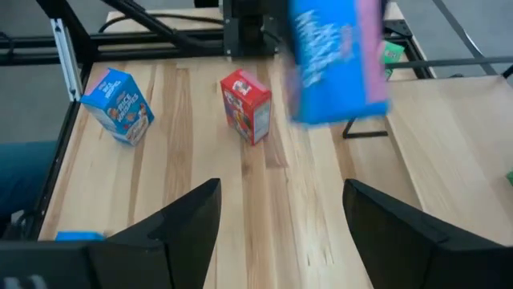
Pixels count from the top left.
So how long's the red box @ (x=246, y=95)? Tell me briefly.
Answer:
Around 12.9 cm, longest side.
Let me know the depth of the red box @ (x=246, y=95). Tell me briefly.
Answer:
Looks like 39.1 cm.
